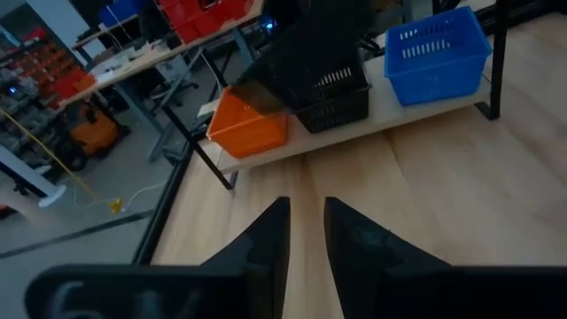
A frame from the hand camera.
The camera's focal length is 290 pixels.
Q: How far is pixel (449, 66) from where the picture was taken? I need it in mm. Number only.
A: 334
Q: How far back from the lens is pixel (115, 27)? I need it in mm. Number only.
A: 3936
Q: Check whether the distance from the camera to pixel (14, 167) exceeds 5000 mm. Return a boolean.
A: false
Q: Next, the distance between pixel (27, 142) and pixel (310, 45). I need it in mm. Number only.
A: 4084
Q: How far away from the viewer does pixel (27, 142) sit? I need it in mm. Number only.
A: 3150
